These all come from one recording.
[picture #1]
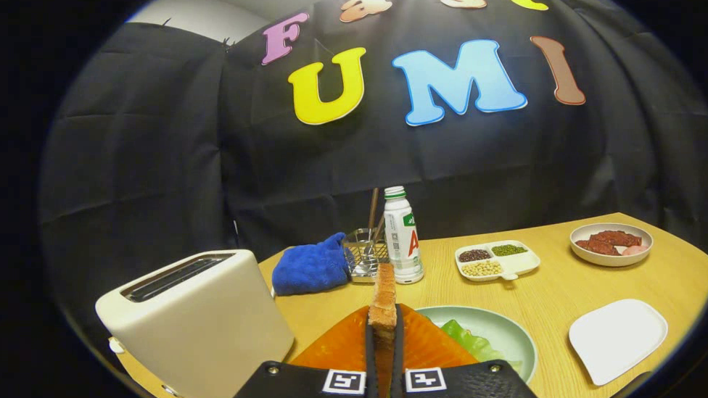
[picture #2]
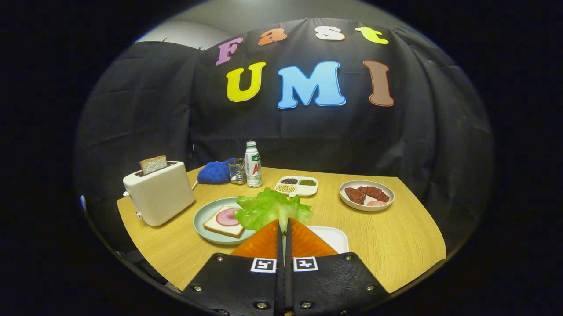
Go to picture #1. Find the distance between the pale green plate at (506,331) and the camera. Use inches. Roughly 7.1 inches
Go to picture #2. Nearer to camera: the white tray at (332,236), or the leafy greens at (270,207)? The leafy greens
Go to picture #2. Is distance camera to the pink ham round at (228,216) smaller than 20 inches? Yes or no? Yes
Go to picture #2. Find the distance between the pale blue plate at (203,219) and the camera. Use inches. Roughly 12.5 inches
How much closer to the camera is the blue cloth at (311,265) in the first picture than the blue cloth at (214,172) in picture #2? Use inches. 5.4 inches
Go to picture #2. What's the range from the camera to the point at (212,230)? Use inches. Roughly 11.1 inches
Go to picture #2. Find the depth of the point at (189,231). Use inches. Roughly 11.0 inches
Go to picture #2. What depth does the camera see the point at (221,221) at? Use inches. Roughly 12.2 inches
